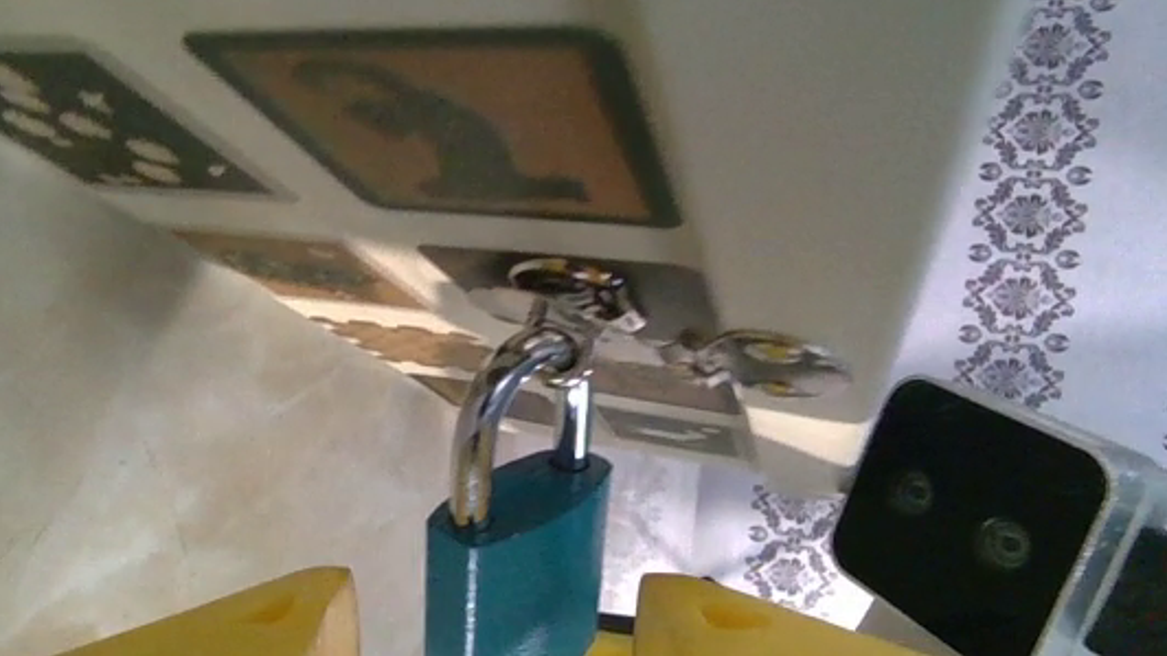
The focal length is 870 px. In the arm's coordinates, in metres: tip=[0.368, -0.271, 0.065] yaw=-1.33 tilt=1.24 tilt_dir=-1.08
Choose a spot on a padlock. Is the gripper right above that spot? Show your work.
Padlock: pixel (516, 589)
Where the gripper would land: (497, 614)
Gap right in the picture: about -0.003 m
Gap up in the picture: about 0.006 m
Picture right, in the arm's axes = (cos(yaw), sin(yaw)) = (cos(-1.33), sin(-1.33)) = (0.238, -0.971)
Picture up, in the arm's axes = (-sin(yaw), cos(yaw)) = (0.971, 0.238)
Move = gap right * picture right + gap up * picture up = -0.003 * (0.238, -0.971) + 0.006 * (0.971, 0.238) = (0.005, 0.004) m
Goal = tip + move = (0.368, -0.271) + (0.005, 0.004) = (0.373, -0.267) m
Length of the move = sqrt(0.005^2 + 0.004^2) = 0.006 m
Lined up (within 0.02 m)? 0.006 < 0.02, so yes
